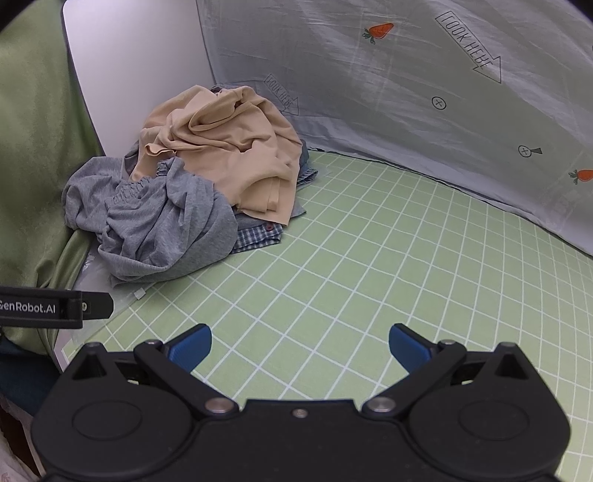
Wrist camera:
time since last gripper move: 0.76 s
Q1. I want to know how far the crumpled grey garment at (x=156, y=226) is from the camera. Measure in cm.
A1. I'd estimate 35.2 cm.

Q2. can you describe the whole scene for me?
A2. a heap of tan, grey and blue checked clothes sits at the back left of a green surface with white grid lines. a grey sheet printed with carrots and arrows hangs behind it, and green fabric hangs on the left. a black gripper with two blue-padded jaws is in the foreground.

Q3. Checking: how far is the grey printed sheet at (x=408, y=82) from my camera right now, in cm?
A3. Its depth is about 42.6 cm.

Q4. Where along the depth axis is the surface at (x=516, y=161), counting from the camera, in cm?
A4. Approximately 38.4 cm.

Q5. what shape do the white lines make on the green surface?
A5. they make a grid of squares.

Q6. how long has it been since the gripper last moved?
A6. it's been 0.76 s.

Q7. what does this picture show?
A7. a black gripper with blue pads in front of a green gridded surface, with a pile of clothes at the back left.

